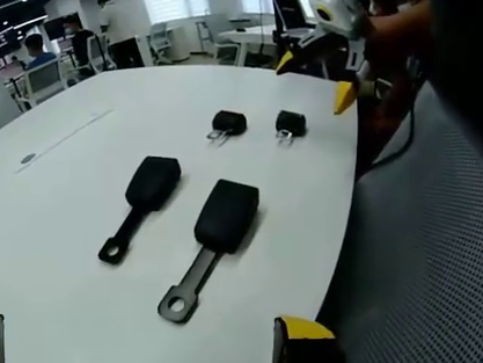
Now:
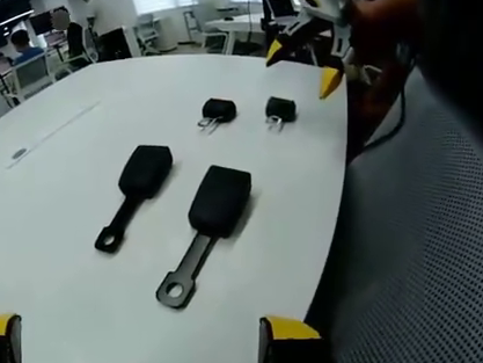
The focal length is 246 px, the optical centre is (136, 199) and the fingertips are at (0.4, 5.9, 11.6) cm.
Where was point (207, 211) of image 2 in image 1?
[214, 226]
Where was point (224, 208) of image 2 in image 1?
[231, 222]
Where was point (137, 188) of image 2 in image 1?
[143, 199]
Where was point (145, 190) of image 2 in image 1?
[151, 202]
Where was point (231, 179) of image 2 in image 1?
[238, 193]
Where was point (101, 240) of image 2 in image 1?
[105, 251]
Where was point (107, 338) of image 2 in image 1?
[107, 348]
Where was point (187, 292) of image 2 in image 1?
[189, 307]
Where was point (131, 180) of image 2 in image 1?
[138, 191]
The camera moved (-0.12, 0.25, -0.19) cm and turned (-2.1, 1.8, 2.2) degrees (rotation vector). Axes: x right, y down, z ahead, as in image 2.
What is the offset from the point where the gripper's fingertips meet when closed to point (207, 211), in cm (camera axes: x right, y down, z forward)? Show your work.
In image 1: (214, 226)
Lens distortion: small
Without the rotation = (214, 226) rotated by (2.1, -1.8, -2.2) degrees = (206, 214)
Disparity in y = 214 − 211 = 3 px, too small to triangulate
Depth ≈ 22.9 cm
Right of the camera ≈ 6.8 cm
Down from the camera ≈ 1.1 cm
Offset = (right, down, depth) − fingertips = (6.8, 1.1, 22.9) − (0.4, 5.9, 11.6) = (6.4, -4.8, 11.3) cm
Between the fingers? no
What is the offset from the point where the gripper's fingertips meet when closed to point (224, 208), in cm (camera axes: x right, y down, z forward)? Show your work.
In image 1: (231, 222)
Lens distortion: small
Without the rotation = (231, 222) rotated by (2.1, -1.8, -2.2) degrees = (223, 209)
Disparity in x = 223 − 224 = -1 px, too small to triangulate
Depth ≈ 22.2 cm
Right of the camera ≈ 8.3 cm
Down from the camera ≈ 0.8 cm
Offset = (right, down, depth) − fingertips = (8.3, 0.8, 22.2) − (0.4, 5.9, 11.6) = (7.9, -5.1, 10.6) cm
Between the fingers? no
